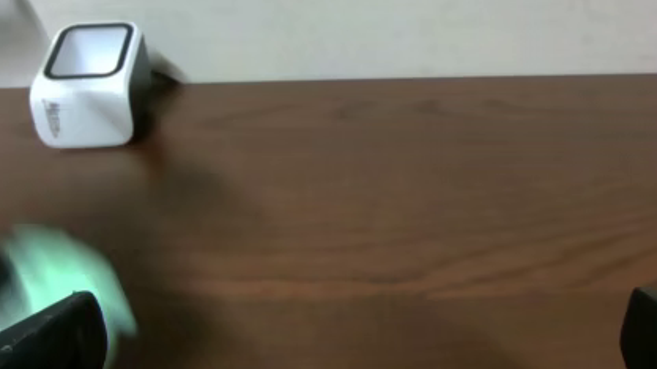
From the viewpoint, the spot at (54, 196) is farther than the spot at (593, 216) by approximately fifty-eight millimetres.
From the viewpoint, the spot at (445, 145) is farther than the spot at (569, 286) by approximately one hundred fifty-eight millimetres.
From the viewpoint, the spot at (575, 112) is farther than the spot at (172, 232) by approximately one hundred thirty-five millimetres.
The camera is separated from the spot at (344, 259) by three hundred sixty-four millimetres.
